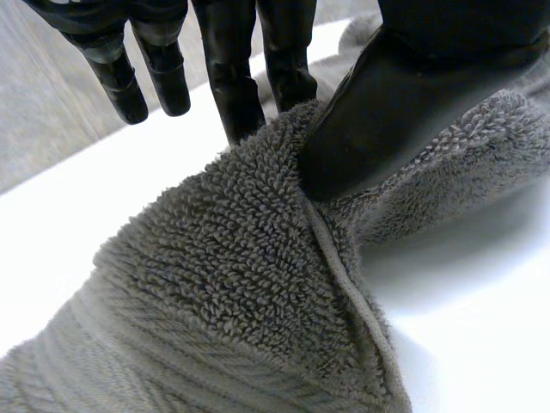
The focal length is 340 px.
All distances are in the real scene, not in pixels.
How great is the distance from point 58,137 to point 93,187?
0.198 meters

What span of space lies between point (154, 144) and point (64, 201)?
0.524 ft

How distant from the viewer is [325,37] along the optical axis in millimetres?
775

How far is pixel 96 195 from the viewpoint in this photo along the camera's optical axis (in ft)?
1.509

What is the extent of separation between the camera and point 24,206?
1.624ft

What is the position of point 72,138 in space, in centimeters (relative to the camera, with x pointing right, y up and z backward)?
(-37.5, 13.2, -61.8)

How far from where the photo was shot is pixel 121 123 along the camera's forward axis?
668 millimetres

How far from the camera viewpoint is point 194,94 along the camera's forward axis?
72.2 cm

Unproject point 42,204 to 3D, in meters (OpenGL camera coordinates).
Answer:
(-0.339, 0.007, -0.487)

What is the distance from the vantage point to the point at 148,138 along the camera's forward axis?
0.586 metres

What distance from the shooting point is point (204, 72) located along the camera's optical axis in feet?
2.503

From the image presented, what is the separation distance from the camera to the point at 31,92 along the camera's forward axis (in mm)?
563

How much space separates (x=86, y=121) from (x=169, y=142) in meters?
0.211

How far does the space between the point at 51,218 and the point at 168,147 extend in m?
0.188

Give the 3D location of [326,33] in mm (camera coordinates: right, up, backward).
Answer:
(119, 415, -794)

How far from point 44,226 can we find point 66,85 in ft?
0.993

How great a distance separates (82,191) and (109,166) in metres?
0.064

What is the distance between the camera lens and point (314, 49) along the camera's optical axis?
28.72 inches
